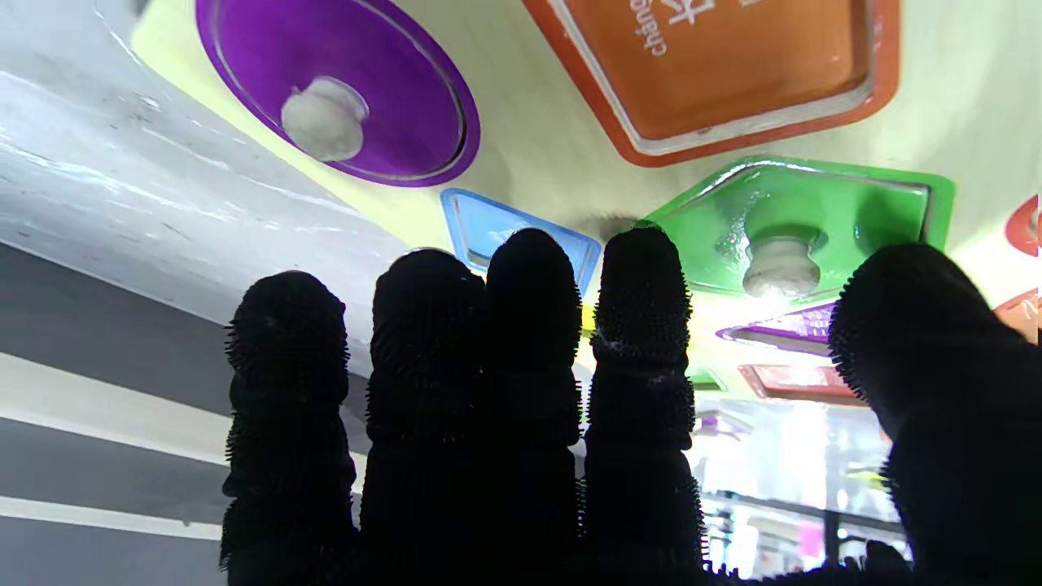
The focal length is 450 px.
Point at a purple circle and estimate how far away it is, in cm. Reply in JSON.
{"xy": [277, 41], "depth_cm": 7.3}
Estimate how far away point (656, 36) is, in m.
0.064
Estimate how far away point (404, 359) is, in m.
0.075
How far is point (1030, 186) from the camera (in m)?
0.070
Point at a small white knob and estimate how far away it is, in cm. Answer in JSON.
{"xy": [323, 111], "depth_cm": 7.6}
